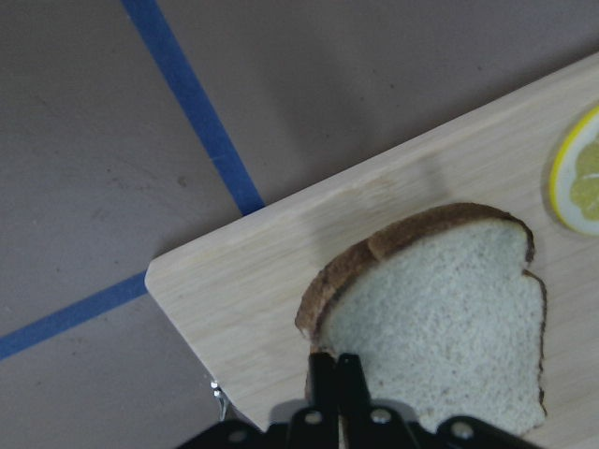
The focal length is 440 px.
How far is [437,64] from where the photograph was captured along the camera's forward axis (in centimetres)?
15.8

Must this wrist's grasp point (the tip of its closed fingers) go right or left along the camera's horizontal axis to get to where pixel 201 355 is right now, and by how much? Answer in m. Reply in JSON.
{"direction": "left", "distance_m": 0.053}

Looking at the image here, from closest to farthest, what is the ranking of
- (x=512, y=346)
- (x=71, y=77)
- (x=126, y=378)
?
(x=71, y=77)
(x=512, y=346)
(x=126, y=378)

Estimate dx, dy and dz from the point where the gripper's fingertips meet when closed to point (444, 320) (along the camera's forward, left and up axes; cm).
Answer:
(0.5, -4.2, 2.1)

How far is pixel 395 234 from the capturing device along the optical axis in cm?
16.1

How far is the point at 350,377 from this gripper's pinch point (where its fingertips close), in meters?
0.02

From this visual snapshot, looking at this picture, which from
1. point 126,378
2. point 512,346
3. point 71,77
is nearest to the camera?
point 71,77

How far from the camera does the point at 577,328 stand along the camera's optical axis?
0.665 feet

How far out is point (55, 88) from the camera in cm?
14.5

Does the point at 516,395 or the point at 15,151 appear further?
the point at 516,395

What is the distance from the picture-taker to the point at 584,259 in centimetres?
18.5

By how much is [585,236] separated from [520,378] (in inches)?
2.58

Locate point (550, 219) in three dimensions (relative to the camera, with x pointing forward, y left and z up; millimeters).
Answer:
(174, -100, 2)

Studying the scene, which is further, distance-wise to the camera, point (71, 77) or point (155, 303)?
point (155, 303)

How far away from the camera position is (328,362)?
15.0 centimetres

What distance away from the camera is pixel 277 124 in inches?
6.29

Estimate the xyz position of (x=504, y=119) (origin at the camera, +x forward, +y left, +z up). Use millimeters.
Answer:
(154, -72, 37)

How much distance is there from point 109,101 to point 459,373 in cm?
16.7

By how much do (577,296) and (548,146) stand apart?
0.08 meters

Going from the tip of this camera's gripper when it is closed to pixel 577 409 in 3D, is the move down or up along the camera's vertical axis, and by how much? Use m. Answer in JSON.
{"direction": "down", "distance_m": 0.040}

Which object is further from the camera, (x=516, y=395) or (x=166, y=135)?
(x=516, y=395)

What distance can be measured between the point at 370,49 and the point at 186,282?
0.11 m

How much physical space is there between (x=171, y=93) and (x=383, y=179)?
0.08 m

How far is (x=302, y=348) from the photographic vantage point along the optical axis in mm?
186

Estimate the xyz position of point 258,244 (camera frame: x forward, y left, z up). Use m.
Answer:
(0.163, 0.016, -0.007)

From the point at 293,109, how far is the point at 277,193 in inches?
1.29

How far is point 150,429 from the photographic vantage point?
215mm
